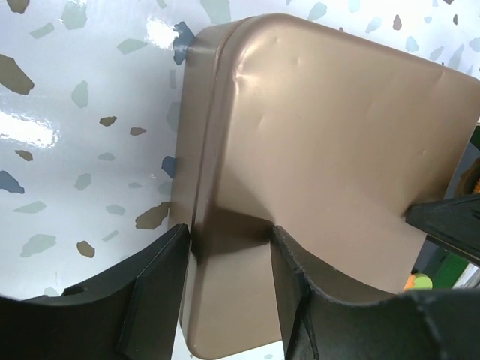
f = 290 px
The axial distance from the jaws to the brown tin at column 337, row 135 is 0.032 m.
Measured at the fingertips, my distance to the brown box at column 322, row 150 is 0.062 m.
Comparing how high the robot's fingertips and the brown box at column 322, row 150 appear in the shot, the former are lower.
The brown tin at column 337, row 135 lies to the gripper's right.
